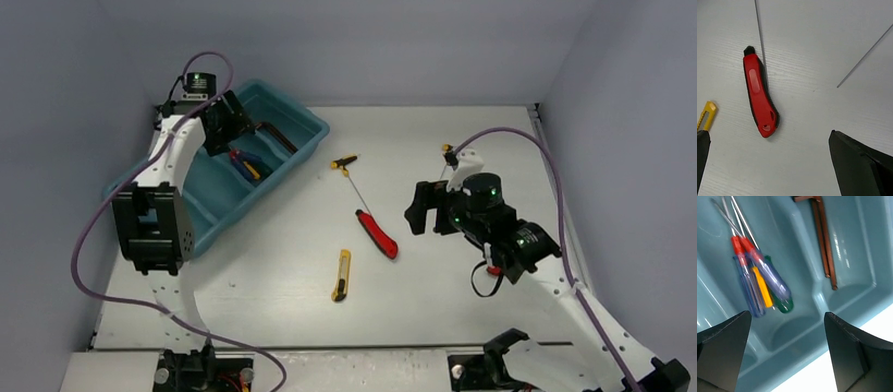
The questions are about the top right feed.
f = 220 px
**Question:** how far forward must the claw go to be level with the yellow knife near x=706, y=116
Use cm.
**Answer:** 14.8 cm

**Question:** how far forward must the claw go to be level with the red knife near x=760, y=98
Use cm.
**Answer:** 14.8 cm

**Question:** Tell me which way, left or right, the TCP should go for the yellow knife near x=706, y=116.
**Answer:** left

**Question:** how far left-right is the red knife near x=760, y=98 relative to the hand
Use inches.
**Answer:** left 0.6 in

